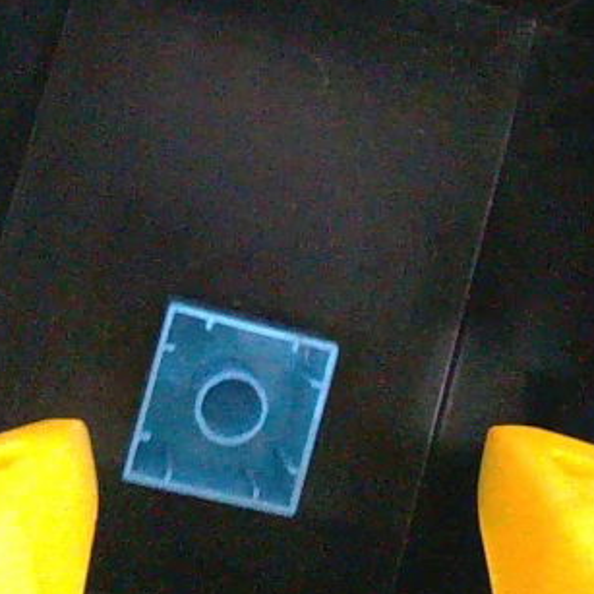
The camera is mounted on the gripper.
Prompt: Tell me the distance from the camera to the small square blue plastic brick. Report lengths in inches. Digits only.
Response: 5.4

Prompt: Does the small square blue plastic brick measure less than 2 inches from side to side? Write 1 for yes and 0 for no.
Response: 1

